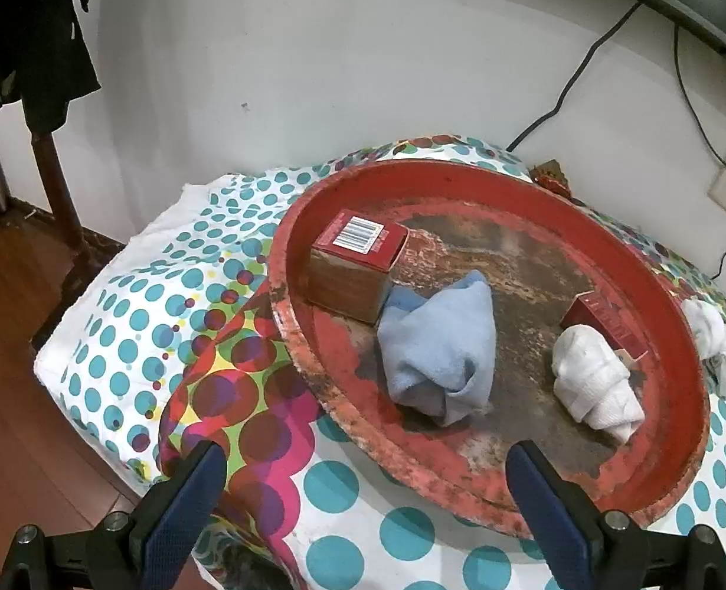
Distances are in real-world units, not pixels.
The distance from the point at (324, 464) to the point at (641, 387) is 0.233m.
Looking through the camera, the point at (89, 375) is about 0.292m away.
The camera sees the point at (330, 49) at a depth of 0.455m.
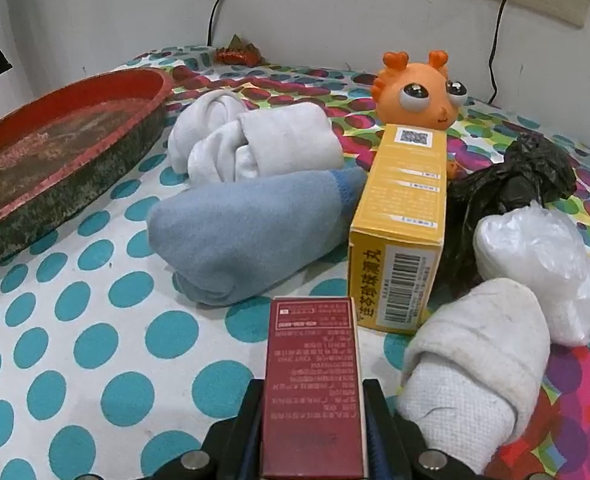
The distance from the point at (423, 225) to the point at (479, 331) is 0.038m.
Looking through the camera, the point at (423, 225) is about 0.113m away.
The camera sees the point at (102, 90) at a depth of 0.399m.
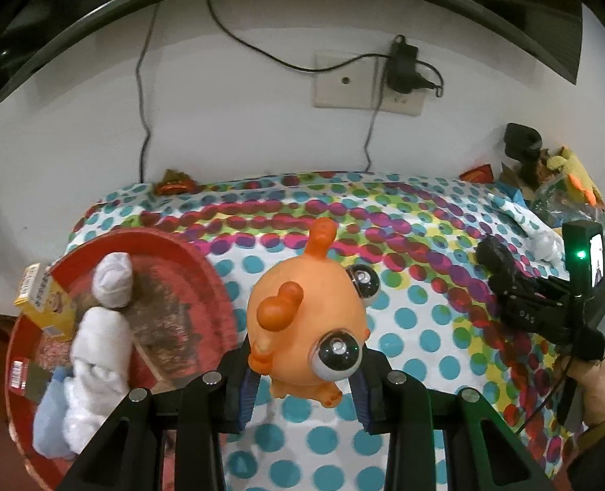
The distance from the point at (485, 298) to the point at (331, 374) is 0.275m.
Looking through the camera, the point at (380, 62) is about 0.276m away.
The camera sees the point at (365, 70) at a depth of 0.284m.
